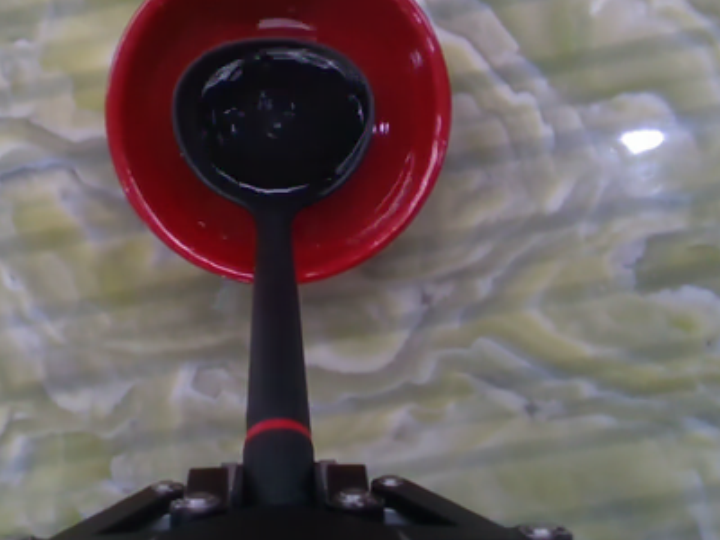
the red bowl at (405, 171) z distance from camera	39.9 cm
camera range to the spot at (126, 87)	38.0 cm
distance from the red bowl at (405, 171) to the spot at (627, 78)	13.3 cm
depth excess of the spot at (713, 492) over the spot at (285, 146)	15.0 cm
the spot at (26, 130) distance from the spot at (128, 143)	8.5 cm
distance between the spot at (126, 87) and the spot at (447, 440)	24.9 cm
depth of the spot at (26, 130)	42.8 cm
camera depth of the spot at (128, 143)	38.2 cm
